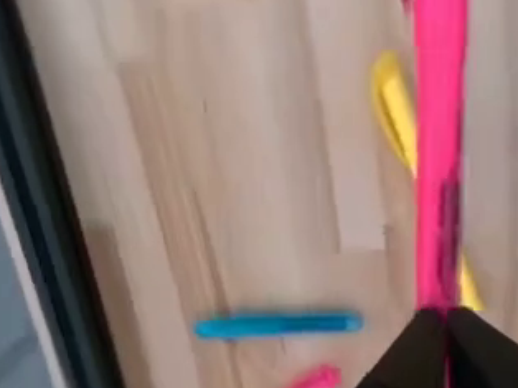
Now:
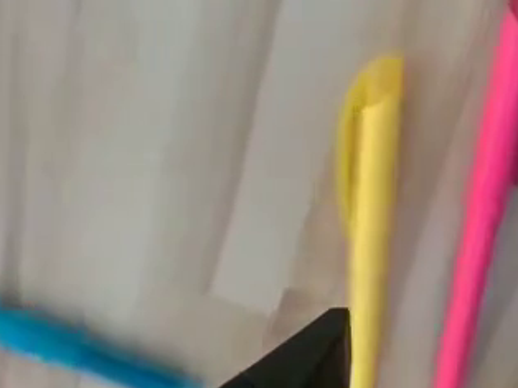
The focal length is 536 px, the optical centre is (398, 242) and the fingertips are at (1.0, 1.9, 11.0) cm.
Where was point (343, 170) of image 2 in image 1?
[388, 131]
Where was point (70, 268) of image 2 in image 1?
[253, 275]
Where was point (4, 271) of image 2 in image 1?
[215, 299]
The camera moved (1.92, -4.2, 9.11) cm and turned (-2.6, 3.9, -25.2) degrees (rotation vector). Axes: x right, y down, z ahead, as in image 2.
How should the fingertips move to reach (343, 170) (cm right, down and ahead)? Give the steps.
Match in image 1: (388, 131)
Lens distortion: small
Corrected for the turn = (388, 131) rotated by (2.6, -3.9, 25.2) degrees = (406, 105)
Shift in y = 105 − 170 = -65 px
Pixels from centre = 105 − 242 = -137 px
Depth = (focal length × move down − pixels from centre × move ahead) / shift = (536 × (-4.2) − (-137) × 9.11) / (-65) = (-2251.2 − (-1248.07)) / (-65) = -1003.13 / (-65) = 15.4 cm
Right of the camera = (x − centre x) × depth / focal length = (343 − 398) × 15.4 / 536 = -1.6 cm
Down from the camera = (y − centre y) × depth / focal length = (170 − 242) × 15.4 / 536 = -2.1 cm
From the fingertips = (right, down, depth) − fingertips = (-1.6, -2.1, 15.4) − (1.0, 1.9, 11.0) = (-2.6, -4.0, 4.4) cm
Would the fingertips close on that exact spot? no
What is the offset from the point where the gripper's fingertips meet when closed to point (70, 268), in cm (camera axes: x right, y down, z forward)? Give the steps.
Match in image 1: (253, 275)
Lens distortion: small
Corrected for the turn = (253, 275) rotated by (2.6, -3.9, 25.2) degrees = (219, 178)
Shift in x = 219 − 70 = 149 px
Pixels from centre = 219 − 398 = -179 px
Depth = (focal length × move right − pixels from centre × move ahead) / shift = (536 × 1.92 − (-179) × 9.11) / 149 = (1029.12 − (-1630.69)) / 149 = 2659.81 / 149 = 17.9 cm
Right of the camera = (x − centre x) × depth / focal length = (70 − 398) × 17.9 / 536 = -11.0 cm
Down from the camera = (y − centre y) × depth / focal length = (268 − 242) × 17.9 / 536 = 0.9 cm
From the fingertips = (right, down, depth) − fingertips = (-11.0, 0.9, 17.9) − (1.0, 1.9, 11.0) = (-12.0, -1.0, 6.9) cm
Would the fingertips close on that exact spot? no
